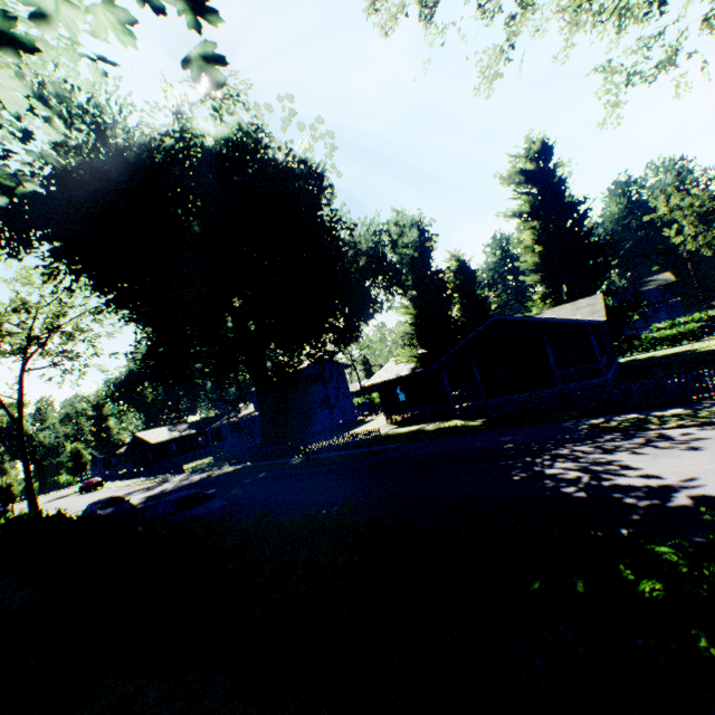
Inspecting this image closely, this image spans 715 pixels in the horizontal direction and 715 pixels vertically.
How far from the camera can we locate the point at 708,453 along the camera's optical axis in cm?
984

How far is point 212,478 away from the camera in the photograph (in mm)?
31047

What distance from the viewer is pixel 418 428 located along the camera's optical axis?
1123 inches

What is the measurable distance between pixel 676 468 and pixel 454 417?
20175mm

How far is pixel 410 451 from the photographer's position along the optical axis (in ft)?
66.2

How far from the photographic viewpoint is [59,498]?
5275 centimetres

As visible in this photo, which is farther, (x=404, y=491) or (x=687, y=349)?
(x=687, y=349)

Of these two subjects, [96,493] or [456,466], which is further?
[96,493]

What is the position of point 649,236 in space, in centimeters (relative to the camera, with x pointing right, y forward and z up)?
(6456, 7900, 2679)

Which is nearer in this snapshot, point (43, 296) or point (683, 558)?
point (683, 558)

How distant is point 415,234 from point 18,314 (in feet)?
116

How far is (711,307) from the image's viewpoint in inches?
2916

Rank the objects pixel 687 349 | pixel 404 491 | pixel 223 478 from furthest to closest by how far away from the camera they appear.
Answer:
pixel 687 349 → pixel 223 478 → pixel 404 491

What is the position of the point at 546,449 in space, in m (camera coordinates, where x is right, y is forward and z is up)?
(7.39, 13.96, -3.60)

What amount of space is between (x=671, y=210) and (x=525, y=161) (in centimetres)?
2562

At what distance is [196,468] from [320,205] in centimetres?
3542

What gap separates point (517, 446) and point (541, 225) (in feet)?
103

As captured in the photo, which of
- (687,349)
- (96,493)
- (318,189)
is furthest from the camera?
(96,493)

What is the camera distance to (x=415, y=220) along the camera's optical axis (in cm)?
3122

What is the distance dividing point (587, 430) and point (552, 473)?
5.08m

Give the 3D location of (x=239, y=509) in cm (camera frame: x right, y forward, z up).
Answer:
(-574, 1741, -742)

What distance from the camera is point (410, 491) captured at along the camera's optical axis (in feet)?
43.9

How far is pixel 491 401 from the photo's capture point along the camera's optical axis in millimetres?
25328
